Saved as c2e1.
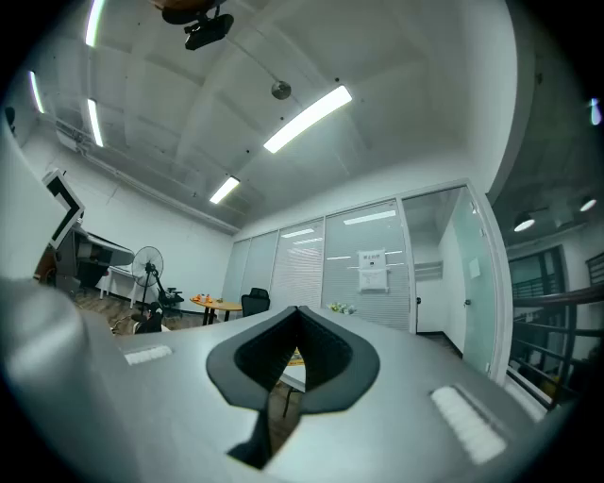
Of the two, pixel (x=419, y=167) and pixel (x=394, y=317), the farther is pixel (x=419, y=167).
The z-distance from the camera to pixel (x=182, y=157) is 2.6 meters.
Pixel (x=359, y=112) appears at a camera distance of 1.6 meters.
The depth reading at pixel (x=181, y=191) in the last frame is 3.1 meters.
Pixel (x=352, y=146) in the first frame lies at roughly 2.1 meters from the camera.
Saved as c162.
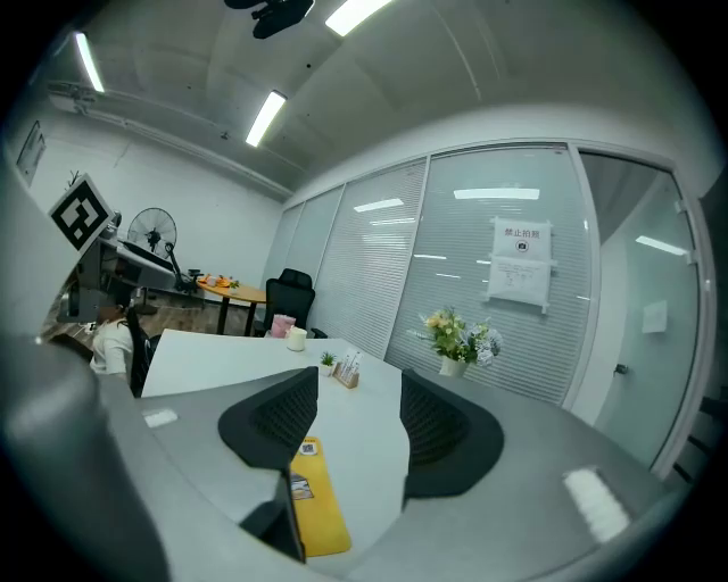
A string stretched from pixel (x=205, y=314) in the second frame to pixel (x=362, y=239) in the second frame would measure 2.9 meters.
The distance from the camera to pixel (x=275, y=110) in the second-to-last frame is 1.8 meters.
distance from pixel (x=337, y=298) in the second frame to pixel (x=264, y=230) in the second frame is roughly 2.8 meters
